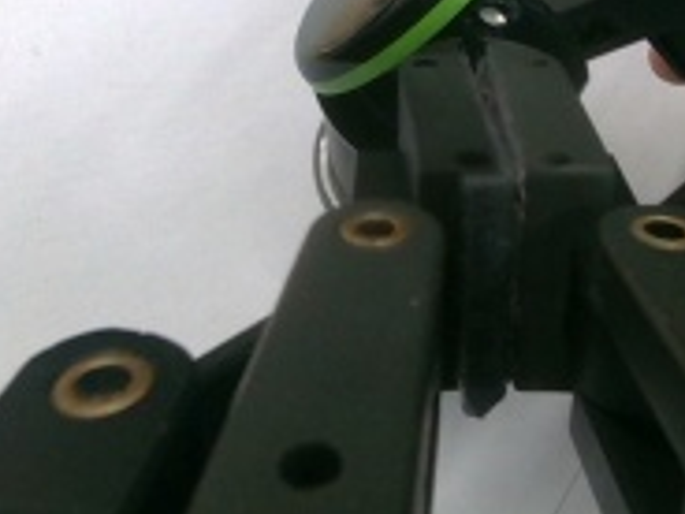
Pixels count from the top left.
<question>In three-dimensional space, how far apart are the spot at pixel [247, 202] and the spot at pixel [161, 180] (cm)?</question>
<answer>2.5 cm.</answer>
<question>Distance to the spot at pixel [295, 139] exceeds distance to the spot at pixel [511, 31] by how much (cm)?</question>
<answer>11.8 cm.</answer>
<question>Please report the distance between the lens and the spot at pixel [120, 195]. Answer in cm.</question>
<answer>22.7 cm.</answer>
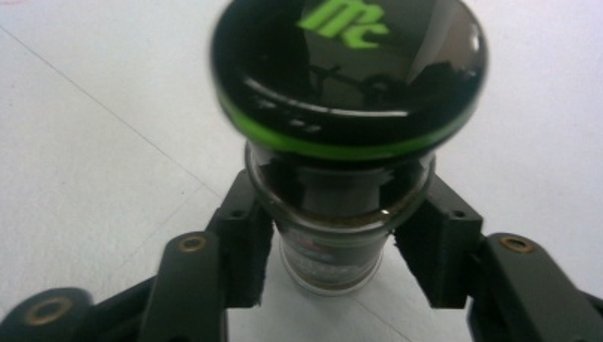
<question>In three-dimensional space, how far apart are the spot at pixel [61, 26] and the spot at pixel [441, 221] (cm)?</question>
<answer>28.8 cm.</answer>
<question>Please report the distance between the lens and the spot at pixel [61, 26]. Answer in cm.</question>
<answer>23.5 cm.</answer>
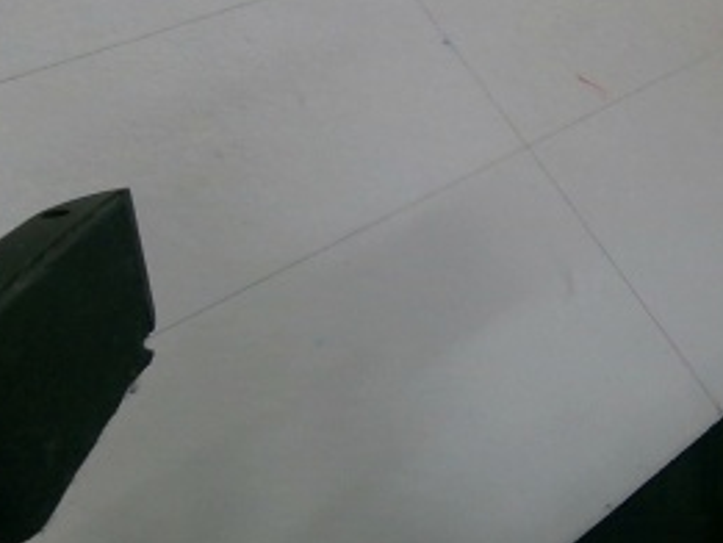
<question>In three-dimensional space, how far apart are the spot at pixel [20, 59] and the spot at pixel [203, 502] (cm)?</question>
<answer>14.5 cm.</answer>
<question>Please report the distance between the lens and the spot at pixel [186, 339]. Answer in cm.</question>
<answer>16.9 cm.</answer>
